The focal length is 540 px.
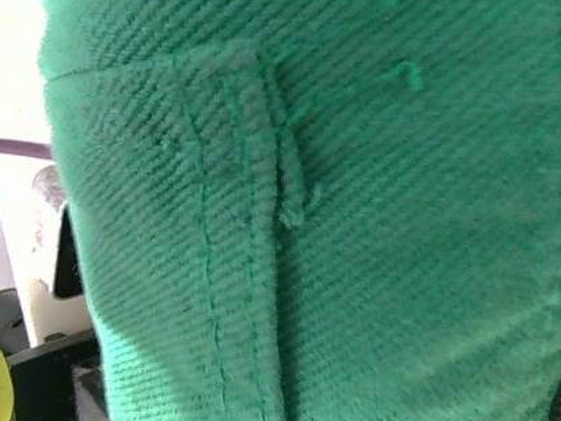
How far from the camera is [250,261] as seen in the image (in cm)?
6.8

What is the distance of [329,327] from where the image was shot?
72mm

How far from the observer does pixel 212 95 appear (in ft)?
0.197

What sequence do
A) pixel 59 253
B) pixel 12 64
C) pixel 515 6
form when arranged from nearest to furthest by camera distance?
pixel 515 6 → pixel 59 253 → pixel 12 64

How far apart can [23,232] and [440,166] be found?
0.578m

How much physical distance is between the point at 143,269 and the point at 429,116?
4.2 cm

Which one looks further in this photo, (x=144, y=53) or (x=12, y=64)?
(x=12, y=64)

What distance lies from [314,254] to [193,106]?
24 millimetres

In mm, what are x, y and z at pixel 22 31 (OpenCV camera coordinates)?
(-190, -131, 378)

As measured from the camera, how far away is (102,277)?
7.7 cm

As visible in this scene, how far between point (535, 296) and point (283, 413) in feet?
0.122

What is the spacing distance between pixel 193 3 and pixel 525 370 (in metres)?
0.064

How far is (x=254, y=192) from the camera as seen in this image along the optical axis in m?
0.064

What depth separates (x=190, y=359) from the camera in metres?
0.076

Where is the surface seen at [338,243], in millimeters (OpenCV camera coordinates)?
(7, 4, 67)

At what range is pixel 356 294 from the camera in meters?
0.070

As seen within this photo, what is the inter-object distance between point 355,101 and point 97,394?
0.470 feet

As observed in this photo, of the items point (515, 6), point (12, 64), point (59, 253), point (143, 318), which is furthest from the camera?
point (12, 64)

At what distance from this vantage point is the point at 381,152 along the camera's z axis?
0.205ft

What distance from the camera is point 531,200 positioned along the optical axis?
0.214 ft

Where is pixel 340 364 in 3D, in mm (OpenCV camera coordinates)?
(8, 21, 74)

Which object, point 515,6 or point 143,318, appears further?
point 143,318

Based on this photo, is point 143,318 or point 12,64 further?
point 12,64
